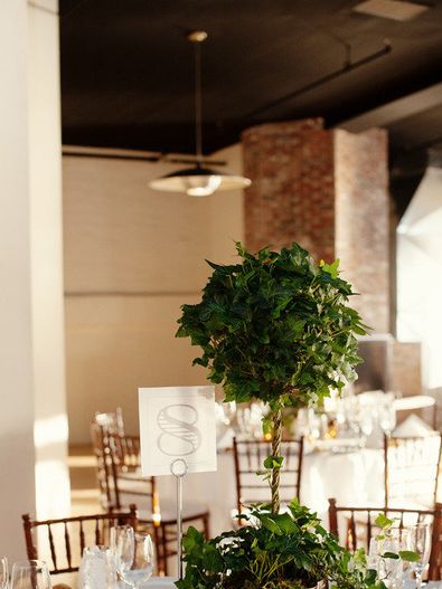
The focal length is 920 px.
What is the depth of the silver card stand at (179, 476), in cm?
232.6
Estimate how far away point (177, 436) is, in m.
2.332
